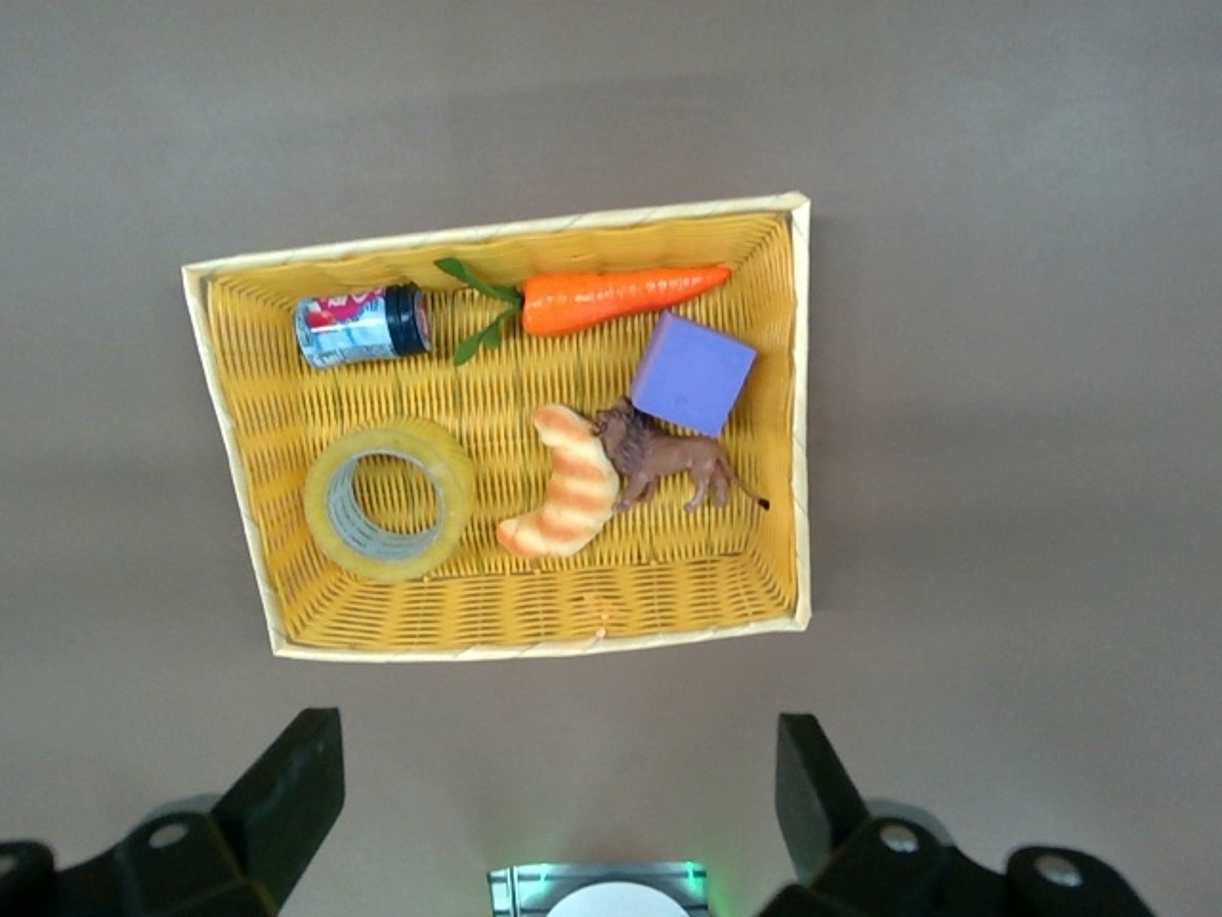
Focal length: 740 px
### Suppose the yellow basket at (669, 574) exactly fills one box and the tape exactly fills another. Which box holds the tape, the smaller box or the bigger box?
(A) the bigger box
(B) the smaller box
B

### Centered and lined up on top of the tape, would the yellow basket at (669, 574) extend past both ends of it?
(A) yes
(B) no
A

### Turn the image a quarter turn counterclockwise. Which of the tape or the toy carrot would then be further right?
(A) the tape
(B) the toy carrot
A

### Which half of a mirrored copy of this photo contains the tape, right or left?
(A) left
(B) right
B

